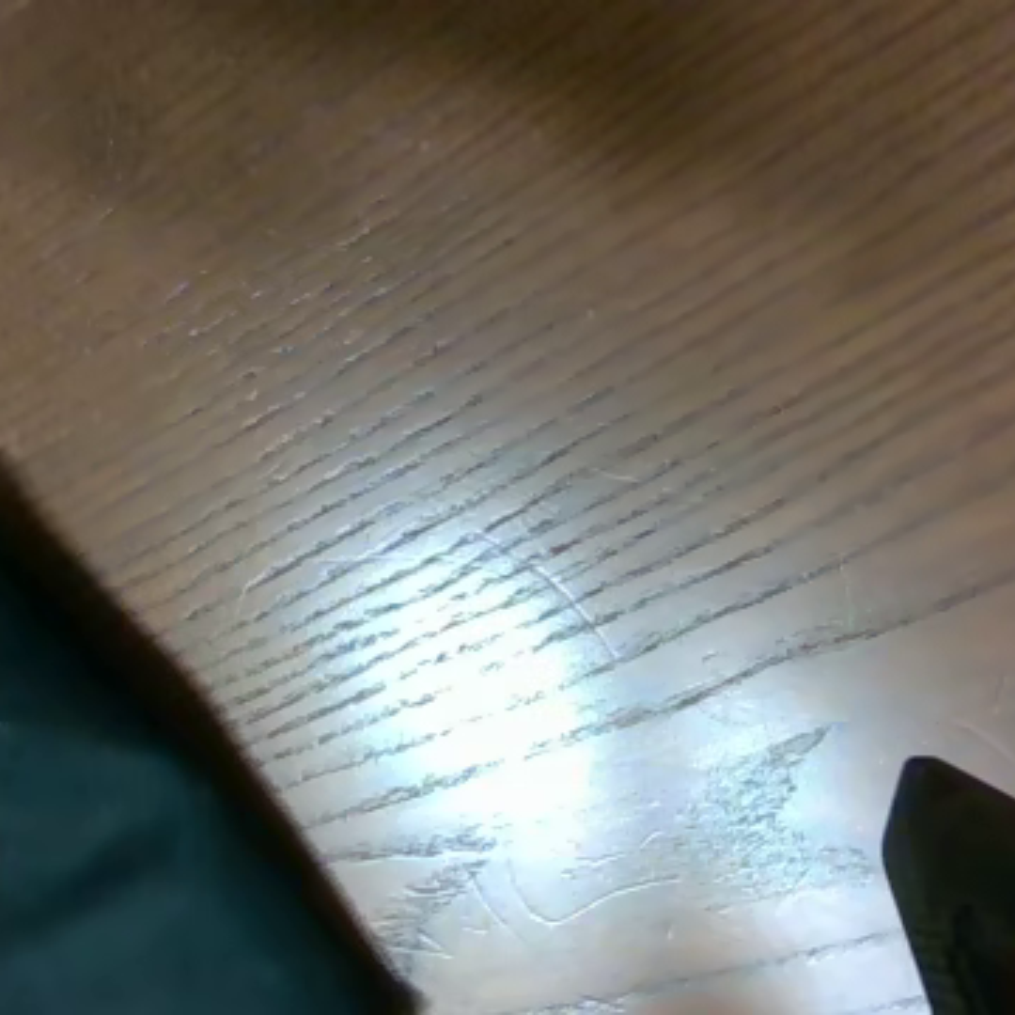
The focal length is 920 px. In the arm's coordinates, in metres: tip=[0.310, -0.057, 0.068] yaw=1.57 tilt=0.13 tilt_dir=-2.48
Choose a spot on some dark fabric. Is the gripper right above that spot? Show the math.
Dark fabric: pixel (150, 917)
Where the gripper would land: (467, 550)
Offset right in the picture ≈ -0.070 m
Offset up in the picture ≈ -0.092 m
Picture right, in the arm's axes = (cos(yaw), sin(yaw)) = (cos(1.57), sin(1.57)) = (0.001, 1.000)
Picture up, in the arm's axes = (-sin(yaw), cos(yaw)) = (-1.000, 0.001)
Move = offset right × picture right + offset up × picture up = -0.070 × (0.001, 1.000) + (-0.092) × (-1.000, 0.001) = (0.092, -0.070) m
Goal = tip + move = (0.310, -0.057) + (0.092, -0.070) = (0.402, -0.127) m
Distance to move = √(0.092² + (-0.070)²) = 0.116 m
Lined up (within 0.02 m)? 0.116 ≥ 0.02, so no
